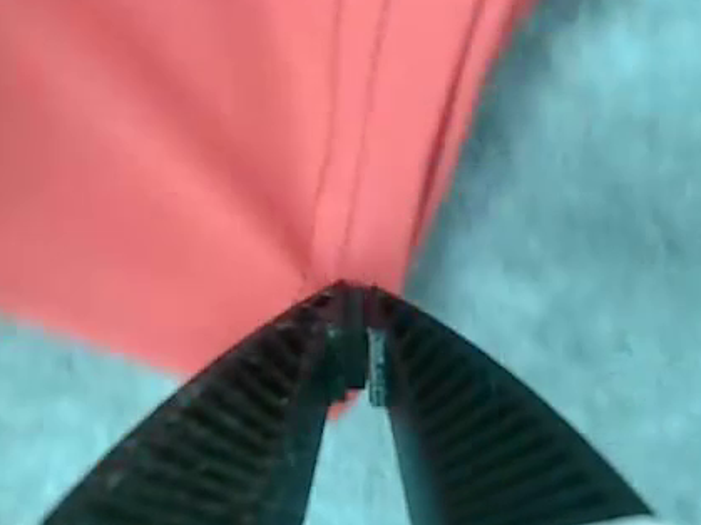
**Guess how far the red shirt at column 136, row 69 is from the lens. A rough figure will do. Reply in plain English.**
The depth of the red shirt at column 136, row 69 is 14 cm.

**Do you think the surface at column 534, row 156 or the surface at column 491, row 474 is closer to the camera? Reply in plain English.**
Comparing the surface at column 534, row 156 and the surface at column 491, row 474, the smaller distance from the camera belongs to the surface at column 491, row 474.

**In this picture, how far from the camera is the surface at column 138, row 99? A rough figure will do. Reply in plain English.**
The range from the camera to the surface at column 138, row 99 is 14 cm.

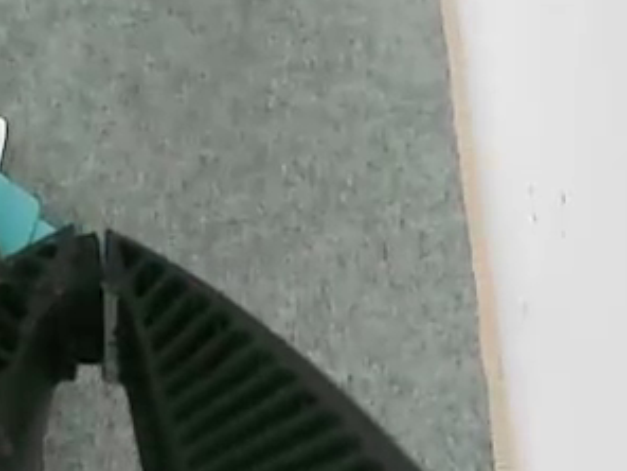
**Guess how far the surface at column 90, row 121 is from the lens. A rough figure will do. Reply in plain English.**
The depth of the surface at column 90, row 121 is 35 cm.

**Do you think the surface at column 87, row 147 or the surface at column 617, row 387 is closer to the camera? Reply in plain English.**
Comparing the surface at column 87, row 147 and the surface at column 617, row 387, the smaller distance from the camera belongs to the surface at column 87, row 147.

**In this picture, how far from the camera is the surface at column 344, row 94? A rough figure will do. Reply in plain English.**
The range from the camera to the surface at column 344, row 94 is 43 cm.

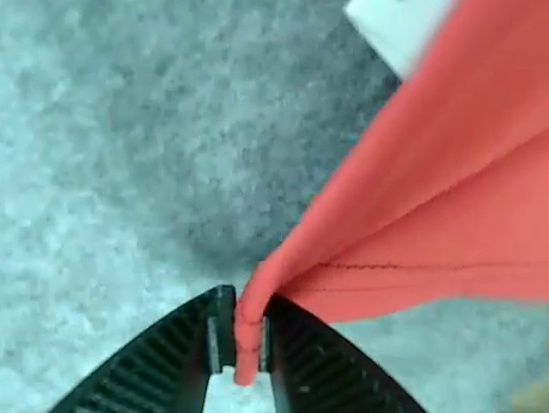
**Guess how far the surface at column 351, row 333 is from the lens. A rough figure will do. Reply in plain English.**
The depth of the surface at column 351, row 333 is 16 cm.

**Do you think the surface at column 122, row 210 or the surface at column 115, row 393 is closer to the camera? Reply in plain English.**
Comparing the surface at column 122, row 210 and the surface at column 115, row 393, the smaller distance from the camera belongs to the surface at column 115, row 393.

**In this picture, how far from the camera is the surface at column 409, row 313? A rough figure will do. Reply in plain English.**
The range from the camera to the surface at column 409, row 313 is 16 cm.

